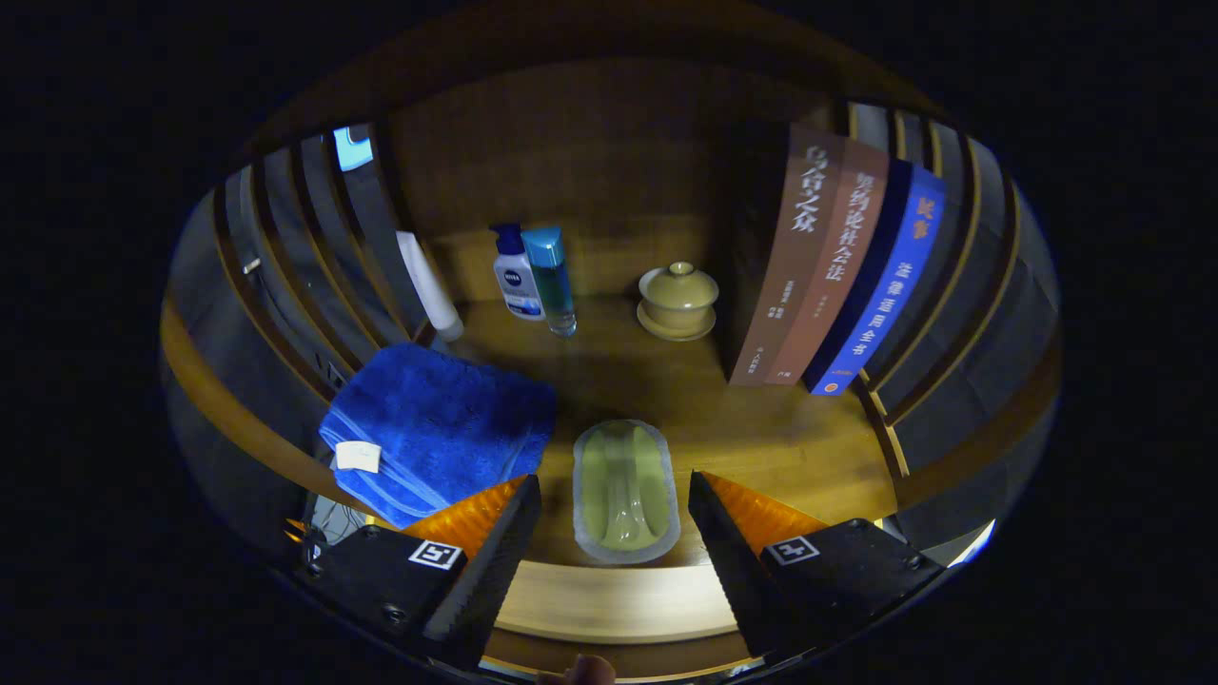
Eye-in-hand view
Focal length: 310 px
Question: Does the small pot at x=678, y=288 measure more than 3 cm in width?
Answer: yes

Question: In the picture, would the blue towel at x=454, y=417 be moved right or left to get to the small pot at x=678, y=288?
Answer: right

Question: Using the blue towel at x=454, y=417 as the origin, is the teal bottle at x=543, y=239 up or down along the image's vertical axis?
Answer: up

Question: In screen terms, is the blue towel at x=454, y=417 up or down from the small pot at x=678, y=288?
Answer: down

